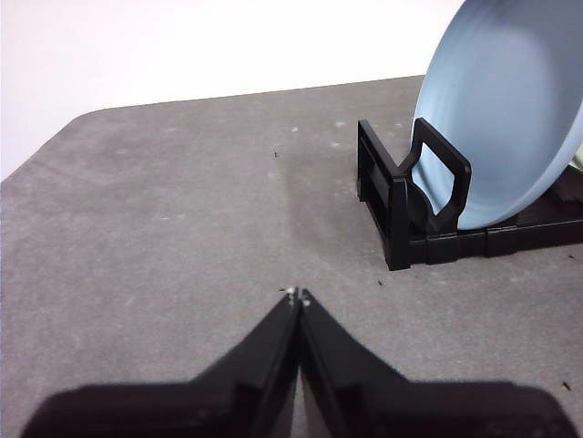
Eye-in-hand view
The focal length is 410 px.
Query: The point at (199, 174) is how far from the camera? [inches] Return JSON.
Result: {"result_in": 19}
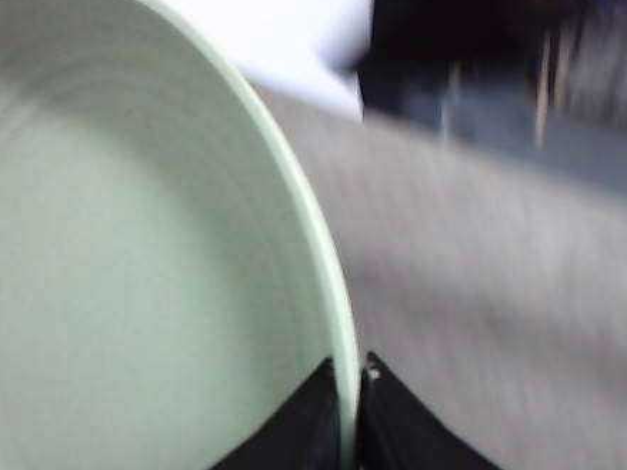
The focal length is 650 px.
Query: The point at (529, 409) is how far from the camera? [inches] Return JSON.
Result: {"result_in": 19}
